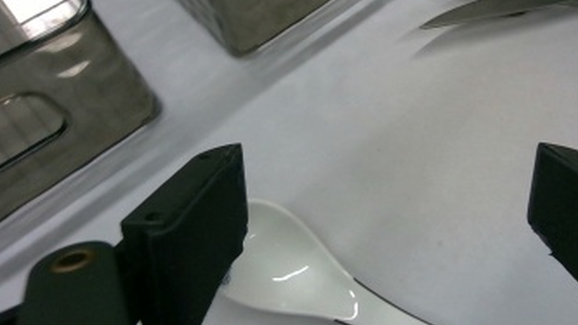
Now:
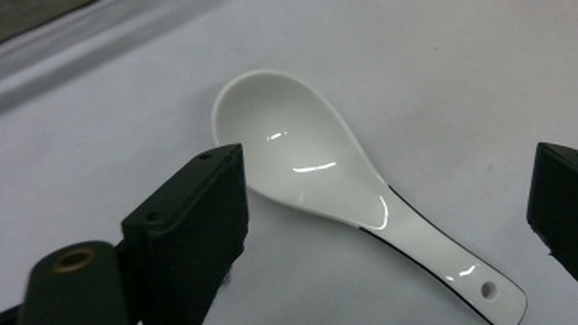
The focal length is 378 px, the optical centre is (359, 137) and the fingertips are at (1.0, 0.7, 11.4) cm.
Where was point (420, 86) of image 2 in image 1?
[370, 184]
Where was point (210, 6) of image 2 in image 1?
[187, 145]
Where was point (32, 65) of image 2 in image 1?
[39, 224]
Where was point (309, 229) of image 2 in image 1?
out of view
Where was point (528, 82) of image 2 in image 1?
[459, 163]
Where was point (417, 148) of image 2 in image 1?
[374, 239]
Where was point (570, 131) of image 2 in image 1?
[501, 198]
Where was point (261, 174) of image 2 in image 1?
[245, 286]
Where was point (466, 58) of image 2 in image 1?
[404, 153]
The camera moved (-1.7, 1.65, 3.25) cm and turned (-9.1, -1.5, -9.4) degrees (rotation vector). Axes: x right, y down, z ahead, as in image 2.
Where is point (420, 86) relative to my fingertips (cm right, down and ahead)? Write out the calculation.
Match in image 1: (370, 184)
Lens distortion: small
With the camera's turn undone = (370, 184) rotated by (9.1, 1.5, 9.4) degrees = (377, 126)
Disparity in x = 377 - 420 = -43 px
Pixels from centre = 377 - 359 = 18 px
Depth = (focal length * move right - pixels from centre * move ahead) / disparity = (378 * (-1.7) - 18 * 3.25) / (-43) = (-642.6 - 58.5) / (-43) = -701.1 / (-43) = 16.3 cm
Right of the camera = (x - centre x) * depth / focal length = (420 - 359) * 16.3 / 378 = 2.6 cm
Down from the camera = (y - centre y) * depth / focal length = (86 - 137) * 16.3 / 378 = -2.2 cm
From the fingertips = (right, down, depth) - fingertips = (2.6, -2.2, 16.3) - (1.0, 0.7, 11.4) = (1.6, -2.9, 4.9) cm
Would closing now pinch that exact spot? no
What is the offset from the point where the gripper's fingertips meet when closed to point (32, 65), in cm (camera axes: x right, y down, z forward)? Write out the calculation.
Match in image 1: (39, 224)
Lens distortion: small
With the camera's turn undone = (39, 224) rotated by (9.1, 1.5, 9.4) degrees = (55, 111)
Disparity in y = 111 - 65 = 46 px
Pixels from centre = 111 - 137 = -26 px
Depth = (focal length * move down - pixels from centre * move ahead) / disparity = (378 * 1.65 - (-26) * 3.25) / 46 = (623.7 - (-84.5)) / 46 = 708.2 / 46 = 15.4 cm
Right of the camera ≈ -13.5 cm
Down from the camera ≈ -3.0 cm
From the fingertips = (right, down, depth) - fingertips = (-13.5, -3.0, 15.4) - (1.0, 0.7, 11.4) = (-14.5, -3.7, 4.0) cm
Would closing now pinch that exact spot? no
